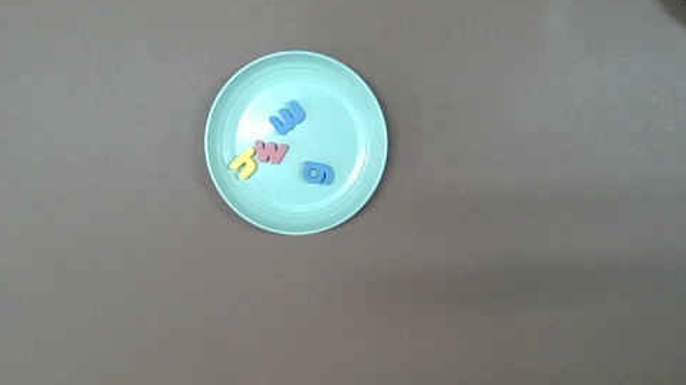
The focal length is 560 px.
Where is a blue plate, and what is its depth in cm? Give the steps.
Location: (296, 132)
Endpoints: (204, 143), (386, 143)
Size in pixels = 386 - 204 = 182 px
Physical size: about 19.8 cm
Distance = focal length * physical size / size in pixels = 560 * 19.8 / 182 = 60.9 cm
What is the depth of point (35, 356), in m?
0.669
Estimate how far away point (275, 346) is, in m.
0.664
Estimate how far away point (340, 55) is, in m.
0.620
